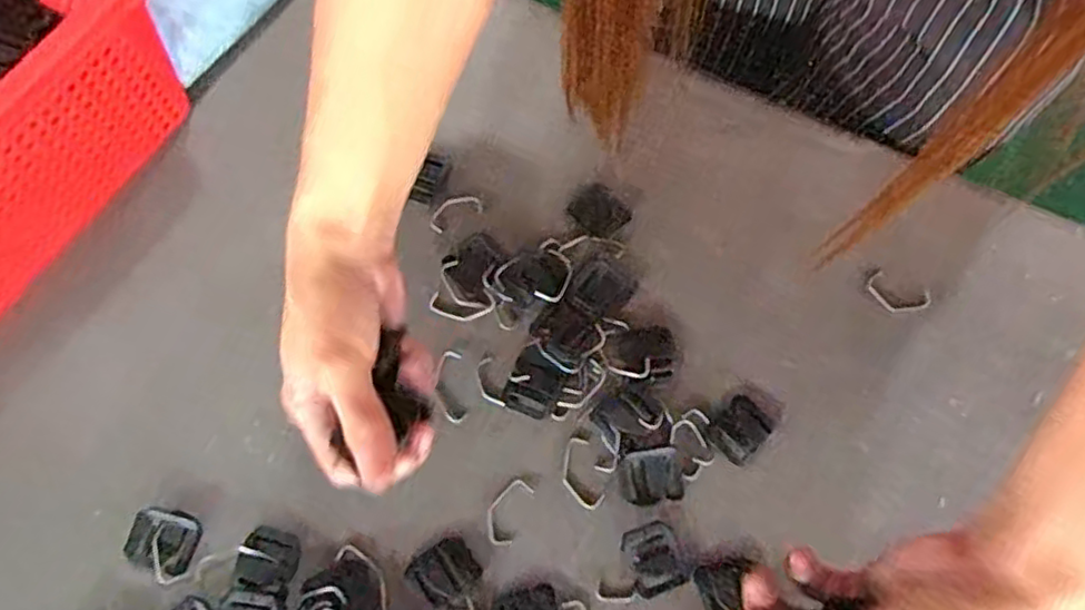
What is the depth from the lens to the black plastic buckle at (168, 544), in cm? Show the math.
Edge pixels: (190, 514), (163, 579)
True span parallel to the image plane: about 3.7 cm
Span in pixels = sqrt((190 - 163)^2 + (579 - 514)^2) = 70 px
Focal length: about 720 px
Depth = focal length * true span / span in pixels = 720 * 3.7 / 70 = 38.1 cm
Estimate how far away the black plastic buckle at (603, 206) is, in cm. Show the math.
Edge pixels: (575, 190), (618, 233)
True span parallel to the image plane: about 3.8 cm
Span in pixels = sqrt((618 - 575)^2 + (233 - 190)^2) = 61 px
Depth = focal length * true span / span in pixels = 720 * 3.8 / 61 = 44.9 cm
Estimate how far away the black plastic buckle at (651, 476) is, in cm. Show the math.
Edge pixels: (617, 480), (684, 480)
True span parallel to the image plane: about 3.6 cm
Span in pixels = 684 - 617 = 67 px
Depth = focal length * true span / span in pixels = 720 * 3.6 / 67 = 38.7 cm
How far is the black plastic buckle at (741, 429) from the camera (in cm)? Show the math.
Edge pixels: (713, 407), (757, 452)
True span parallel to the image plane: about 3.5 cm
Span in pixels = sqrt((757 - 713)^2 + (452 - 407)^2) = 63 px
Depth = focal length * true span / span in pixels = 720 * 3.5 / 63 = 40.0 cm
